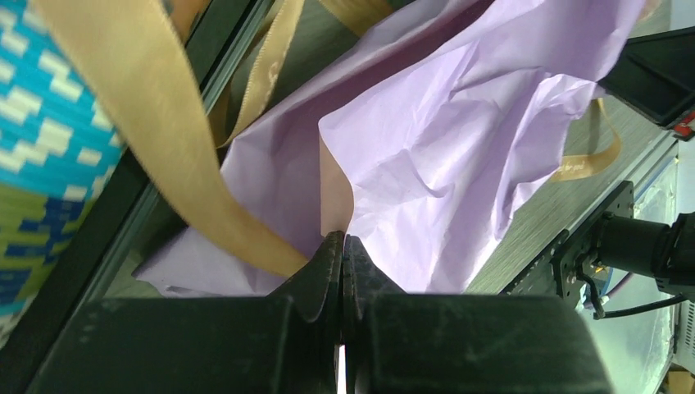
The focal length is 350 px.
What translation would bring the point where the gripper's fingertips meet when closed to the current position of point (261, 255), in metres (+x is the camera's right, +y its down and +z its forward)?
(-0.035, 0.007, 0.006)

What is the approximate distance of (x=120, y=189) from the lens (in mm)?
107

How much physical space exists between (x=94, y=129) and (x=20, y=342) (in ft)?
0.211

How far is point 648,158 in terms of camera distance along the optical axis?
521 millimetres

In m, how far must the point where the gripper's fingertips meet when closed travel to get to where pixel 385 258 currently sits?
0.052

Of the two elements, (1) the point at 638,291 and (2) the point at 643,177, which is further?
(1) the point at 638,291

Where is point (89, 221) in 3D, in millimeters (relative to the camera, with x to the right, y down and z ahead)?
(-76, 7, 104)

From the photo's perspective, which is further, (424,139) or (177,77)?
(424,139)

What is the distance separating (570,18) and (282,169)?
21.0 centimetres

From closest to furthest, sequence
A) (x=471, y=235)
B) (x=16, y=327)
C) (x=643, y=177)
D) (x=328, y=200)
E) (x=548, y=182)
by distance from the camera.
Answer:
1. (x=16, y=327)
2. (x=328, y=200)
3. (x=471, y=235)
4. (x=548, y=182)
5. (x=643, y=177)

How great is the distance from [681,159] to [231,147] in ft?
2.520

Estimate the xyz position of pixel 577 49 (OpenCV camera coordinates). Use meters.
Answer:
(0.150, -0.096, 0.228)

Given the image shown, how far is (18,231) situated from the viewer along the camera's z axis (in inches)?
3.31

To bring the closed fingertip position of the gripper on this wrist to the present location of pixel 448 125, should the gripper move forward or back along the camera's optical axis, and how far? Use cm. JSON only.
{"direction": "forward", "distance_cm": 6.0}

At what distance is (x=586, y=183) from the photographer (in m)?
0.412

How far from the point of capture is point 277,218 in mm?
159

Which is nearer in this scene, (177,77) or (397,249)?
(177,77)

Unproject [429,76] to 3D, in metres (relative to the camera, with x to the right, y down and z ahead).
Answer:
(0.044, -0.065, 0.189)

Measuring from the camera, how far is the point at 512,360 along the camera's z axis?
31 millimetres

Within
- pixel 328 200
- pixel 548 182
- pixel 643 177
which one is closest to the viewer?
pixel 328 200

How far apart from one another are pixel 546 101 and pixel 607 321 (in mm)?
455

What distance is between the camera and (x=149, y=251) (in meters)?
0.158

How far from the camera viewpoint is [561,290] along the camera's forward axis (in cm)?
39.7

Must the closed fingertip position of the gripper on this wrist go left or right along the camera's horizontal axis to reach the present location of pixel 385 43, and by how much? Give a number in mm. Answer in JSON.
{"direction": "right", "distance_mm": 22}

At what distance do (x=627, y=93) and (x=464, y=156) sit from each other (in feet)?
0.475

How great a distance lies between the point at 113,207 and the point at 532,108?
23.8 centimetres

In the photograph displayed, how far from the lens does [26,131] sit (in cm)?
8.1
